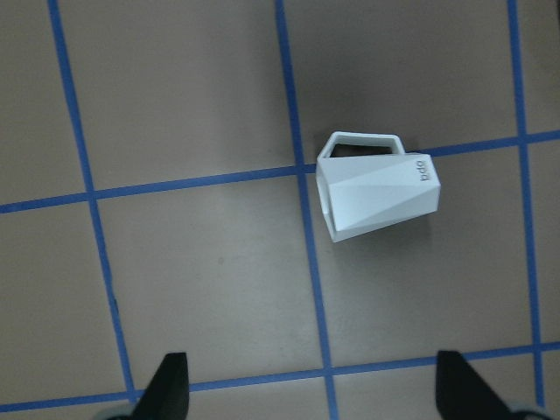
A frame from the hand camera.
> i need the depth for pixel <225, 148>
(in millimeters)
441 mm
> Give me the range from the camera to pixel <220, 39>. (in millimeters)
427 mm
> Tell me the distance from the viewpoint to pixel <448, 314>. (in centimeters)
46.1 cm
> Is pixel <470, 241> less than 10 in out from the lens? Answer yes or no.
no
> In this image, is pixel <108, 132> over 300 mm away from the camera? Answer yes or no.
yes
